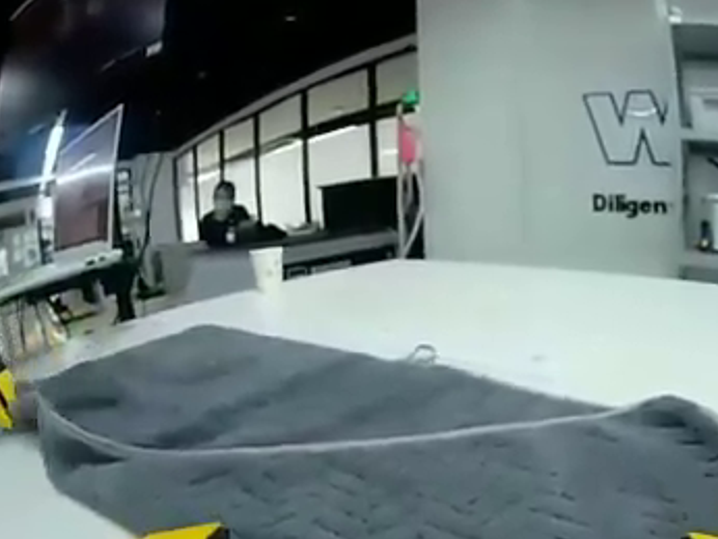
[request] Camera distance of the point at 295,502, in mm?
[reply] Estimated at 190 millimetres.
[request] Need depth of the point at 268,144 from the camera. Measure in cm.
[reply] 535.0 centimetres, roughly.
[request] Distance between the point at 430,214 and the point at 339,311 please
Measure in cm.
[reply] Roughly 243.2 centimetres in a straight line.
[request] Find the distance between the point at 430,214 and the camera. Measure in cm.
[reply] Around 298.4 centimetres.
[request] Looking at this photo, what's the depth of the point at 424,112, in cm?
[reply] The camera is 290.9 centimetres from the point at 424,112.
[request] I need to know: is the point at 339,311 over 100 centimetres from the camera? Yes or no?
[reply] no
